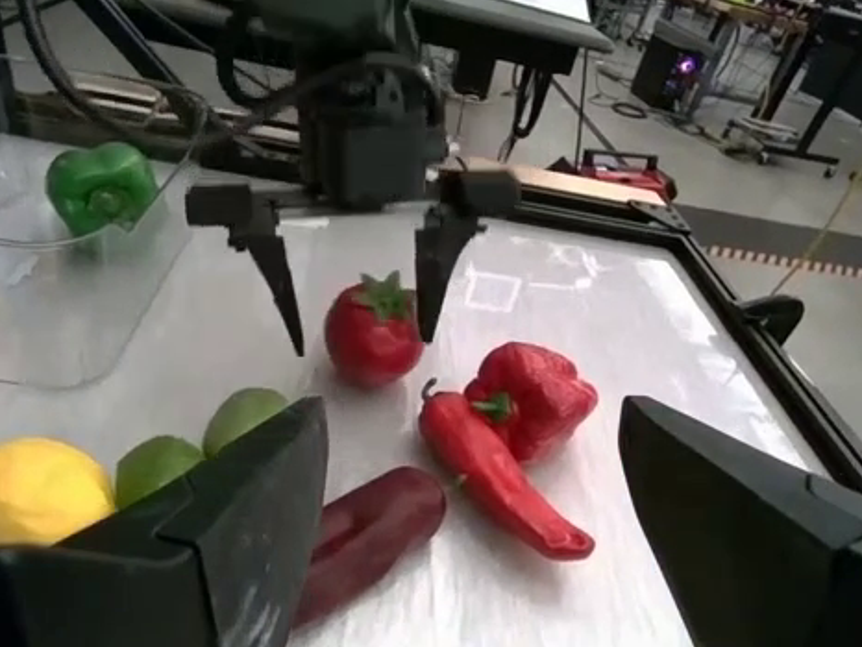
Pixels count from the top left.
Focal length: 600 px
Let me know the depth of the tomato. 36.3 cm.
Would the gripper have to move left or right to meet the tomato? Left.
